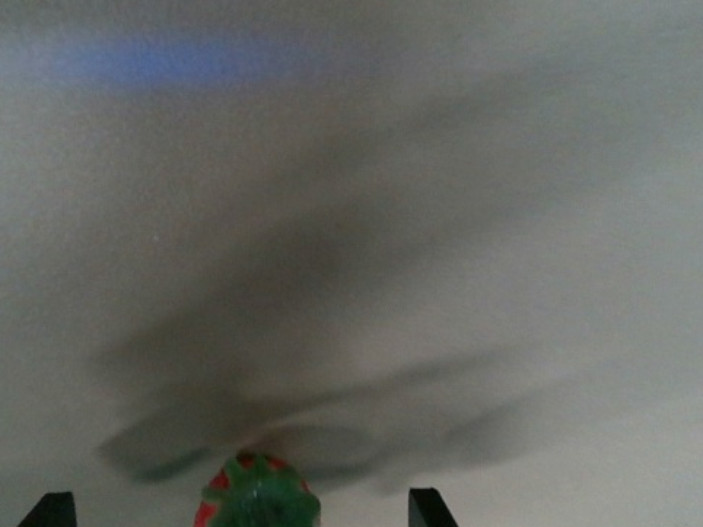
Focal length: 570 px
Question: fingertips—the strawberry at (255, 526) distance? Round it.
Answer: 2 cm

